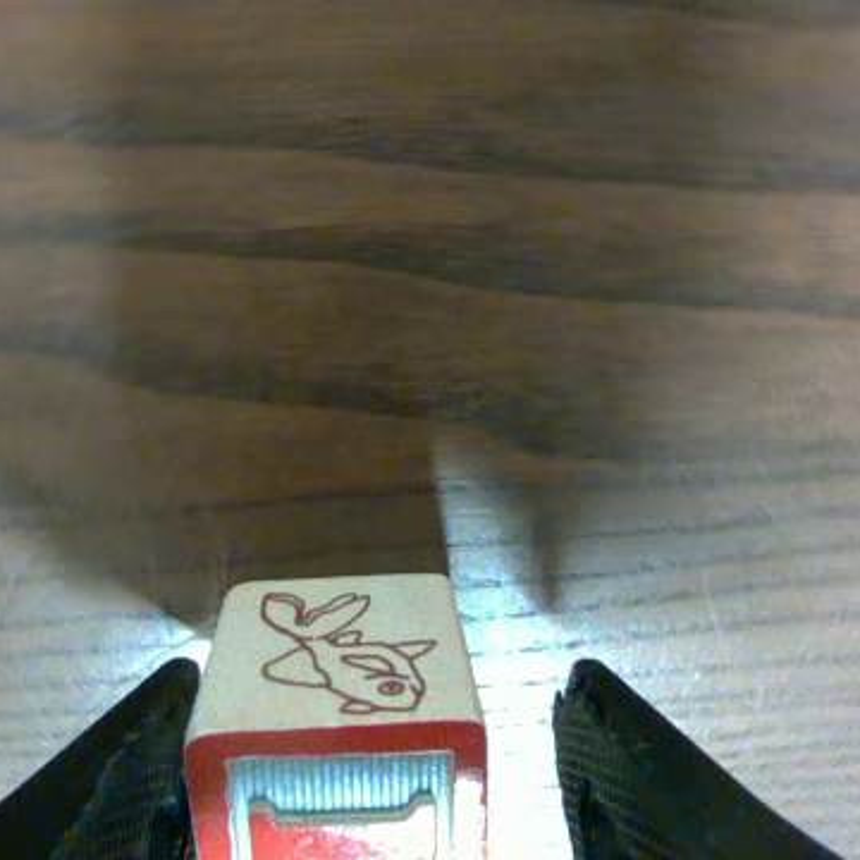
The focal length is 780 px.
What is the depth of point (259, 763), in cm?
7.5
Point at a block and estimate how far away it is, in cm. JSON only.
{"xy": [335, 739], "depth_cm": 7.5}
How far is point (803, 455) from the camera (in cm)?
10.1
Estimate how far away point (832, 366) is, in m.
0.098
